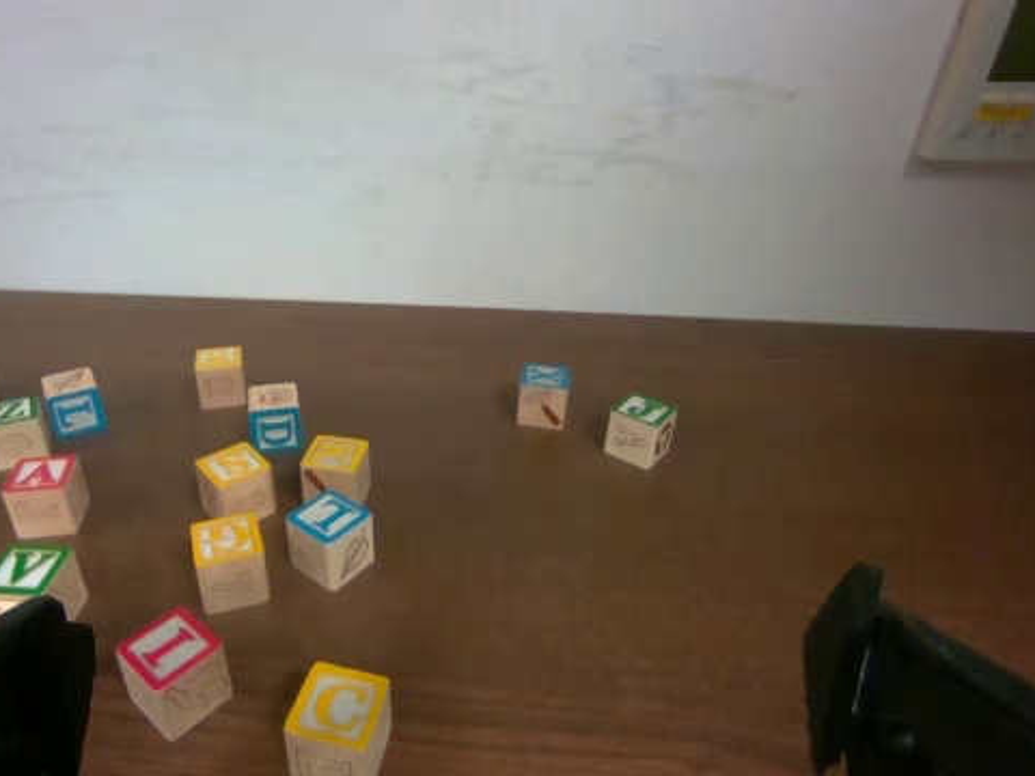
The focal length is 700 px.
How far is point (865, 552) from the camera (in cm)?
35.5
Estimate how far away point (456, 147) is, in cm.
55.7
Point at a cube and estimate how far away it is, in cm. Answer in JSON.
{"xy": [173, 664], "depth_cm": 25.8}
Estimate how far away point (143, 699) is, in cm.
26.3
